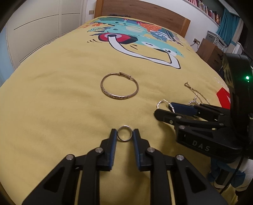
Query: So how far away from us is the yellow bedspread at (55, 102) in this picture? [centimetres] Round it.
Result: ~13 centimeters
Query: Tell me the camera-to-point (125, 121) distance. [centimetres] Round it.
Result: ~13 centimeters
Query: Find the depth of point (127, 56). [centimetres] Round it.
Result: ~25 centimeters
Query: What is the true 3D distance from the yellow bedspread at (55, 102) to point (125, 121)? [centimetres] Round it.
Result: ~12 centimeters
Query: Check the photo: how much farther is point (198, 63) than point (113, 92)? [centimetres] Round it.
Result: ~26 centimeters
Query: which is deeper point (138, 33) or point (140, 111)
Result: point (138, 33)
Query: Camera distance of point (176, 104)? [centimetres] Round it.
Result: ~15 centimeters
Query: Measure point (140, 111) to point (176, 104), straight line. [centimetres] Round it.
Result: ~7 centimeters
